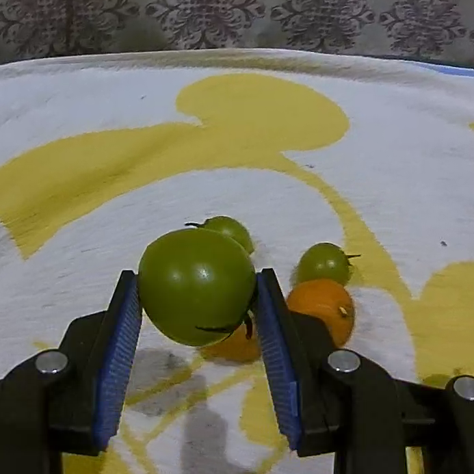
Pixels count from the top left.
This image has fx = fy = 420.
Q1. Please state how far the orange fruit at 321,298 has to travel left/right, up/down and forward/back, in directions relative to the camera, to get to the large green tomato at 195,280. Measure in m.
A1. Left by 0.059 m, up by 0.031 m, back by 0.078 m.

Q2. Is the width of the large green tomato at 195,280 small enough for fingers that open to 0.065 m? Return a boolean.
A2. True

